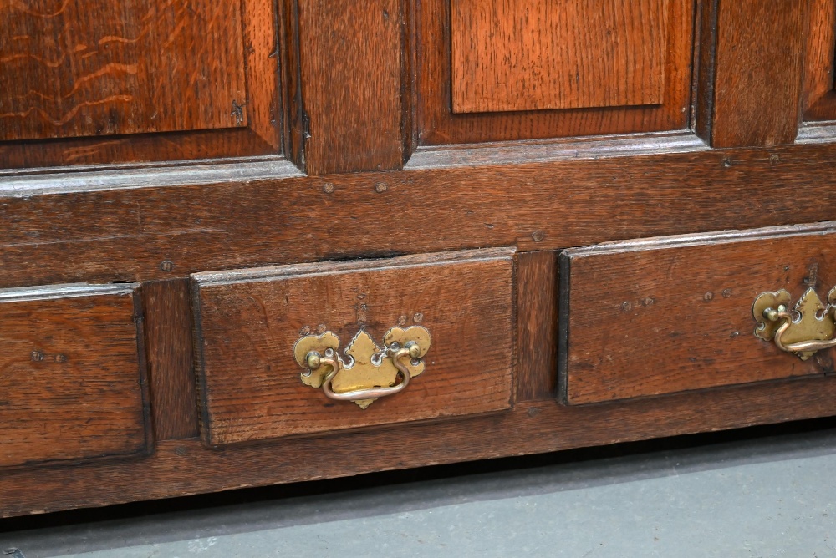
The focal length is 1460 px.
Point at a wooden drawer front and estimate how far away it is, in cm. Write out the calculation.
Pixel: (346, 309)
Opposite edges: (198, 362), (509, 319)
Apparent size = sqrt((509 - 198)^2 + (362 - 319)^2) = 314 px
Actual size ≈ 24.3 cm
Depth = focal length * actual size / apparent size = 1460 * 24.3 / 314 = 113.0 cm
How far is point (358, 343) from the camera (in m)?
1.130
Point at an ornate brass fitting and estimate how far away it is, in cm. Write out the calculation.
Pixel: (362, 364)
Opposite edges: (302, 372), (429, 349)
Apparent size = sqrt((429 - 302)^2 + (372 - 349)^2) = 129 px
Actual size ≈ 10.0 cm
Depth = focal length * actual size / apparent size = 1460 * 10.0 / 129 = 113.2 cm
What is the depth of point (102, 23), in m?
1.058
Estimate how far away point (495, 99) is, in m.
1.136
